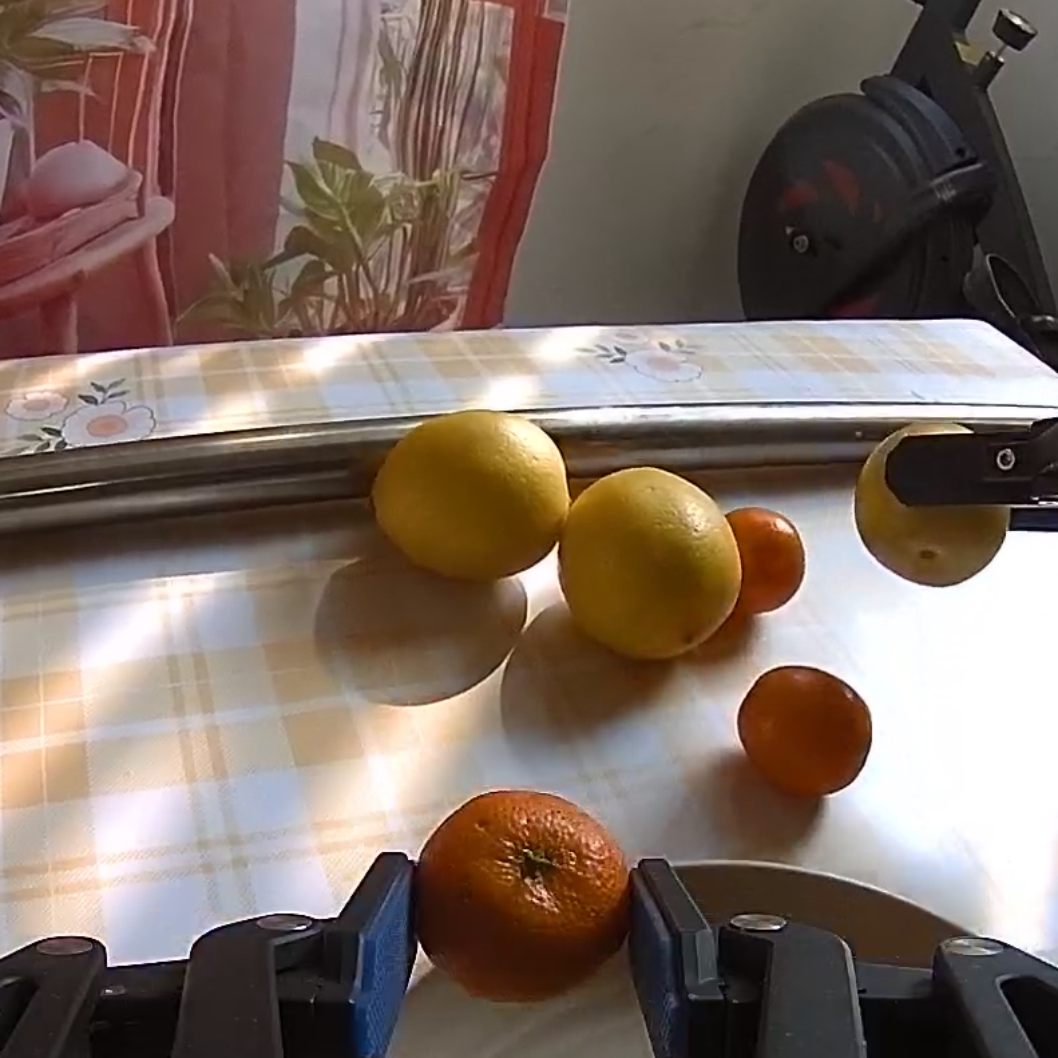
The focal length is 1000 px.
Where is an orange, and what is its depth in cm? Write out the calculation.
Position in the image: (524, 892)
Endpoints: (523, 789), (523, 1002)
Apparent span = 1002 - 789 = 213 px
True span ~ 3.1 cm
Distance from the camera = focal length * true span / apparent span = 1000 * 3.1 / 213 = 14.6 cm
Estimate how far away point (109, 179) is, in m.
0.598
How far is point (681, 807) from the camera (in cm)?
27.2
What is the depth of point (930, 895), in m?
0.260
